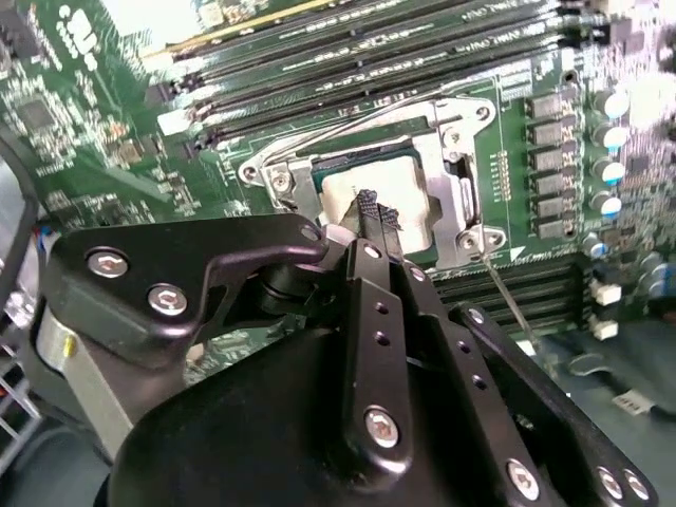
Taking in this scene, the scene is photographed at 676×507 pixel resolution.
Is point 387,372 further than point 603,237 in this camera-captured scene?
No

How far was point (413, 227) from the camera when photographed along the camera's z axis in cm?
17.4

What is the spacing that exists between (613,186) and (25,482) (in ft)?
1.064

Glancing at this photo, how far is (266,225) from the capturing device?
0.346 ft

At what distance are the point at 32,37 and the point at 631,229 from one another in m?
0.249

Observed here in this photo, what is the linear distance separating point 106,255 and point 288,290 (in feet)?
0.155

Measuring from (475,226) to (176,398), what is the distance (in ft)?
0.474

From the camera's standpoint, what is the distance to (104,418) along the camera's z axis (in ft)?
0.216

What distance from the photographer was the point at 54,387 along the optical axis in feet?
0.255

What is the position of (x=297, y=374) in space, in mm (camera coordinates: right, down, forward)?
(-7, 22, 74)

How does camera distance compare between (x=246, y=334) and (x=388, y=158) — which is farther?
(x=246, y=334)

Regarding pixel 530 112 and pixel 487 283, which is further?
pixel 487 283

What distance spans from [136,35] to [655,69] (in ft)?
0.609

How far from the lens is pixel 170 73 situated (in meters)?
0.143

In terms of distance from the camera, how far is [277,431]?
0.204 feet

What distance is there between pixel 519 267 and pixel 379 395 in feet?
0.477

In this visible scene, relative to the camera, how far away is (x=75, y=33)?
148 millimetres

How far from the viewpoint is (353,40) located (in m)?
0.144

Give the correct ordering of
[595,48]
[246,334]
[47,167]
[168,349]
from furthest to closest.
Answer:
[246,334], [47,167], [595,48], [168,349]

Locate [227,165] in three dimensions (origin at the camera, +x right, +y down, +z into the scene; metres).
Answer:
(-0.044, -0.035, 0.171)

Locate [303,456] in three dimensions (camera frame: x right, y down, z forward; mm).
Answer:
(-5, 30, 60)

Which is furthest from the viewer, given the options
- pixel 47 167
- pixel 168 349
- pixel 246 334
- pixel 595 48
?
pixel 246 334

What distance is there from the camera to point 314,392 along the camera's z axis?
7.2 cm
